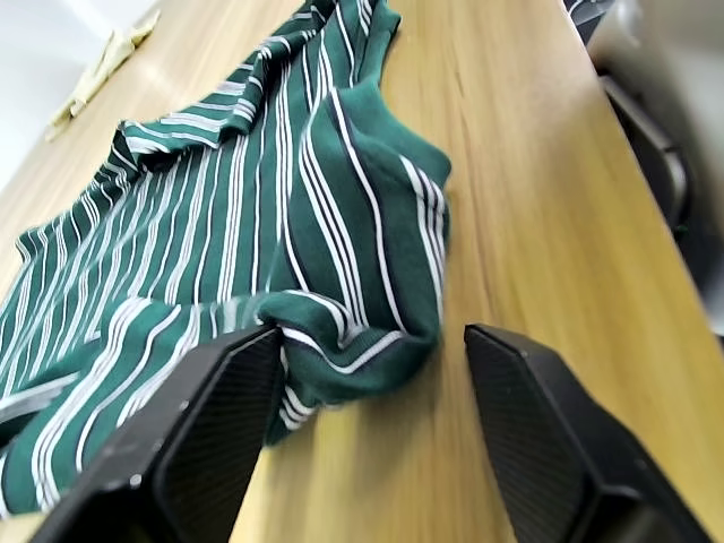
Of the spot at <508, 58> and the spot at <265, 317>, which one is farther from the camera?
(a) the spot at <265, 317>
(b) the spot at <508, 58>
(b)
Of the spot at <26, 341> and the spot at <524, 273>, which one is farther from the camera?
(a) the spot at <26, 341>
(b) the spot at <524, 273>
(a)
Of the spot at <335, 401> and the spot at <560, 204>, which one is farther from the camera?
(a) the spot at <560, 204>
(b) the spot at <335, 401>
(a)
Judging from the image, how far is the spot at <508, 58> from the spot at <679, 410>?
(a) 15.6 centimeters
(b) 10.4 centimeters
(c) 23.4 centimeters
(d) 35.2 centimeters
(a)
I'd like the distance from the camera to the spot at <679, 410>.
(a) 16.8 centimeters
(b) 8.3 centimeters
(b)
Tell me the distance between the spot at <335, 401> and the spot at <26, 341>.
(a) 67.2 centimeters
(b) 31.0 centimeters
(b)
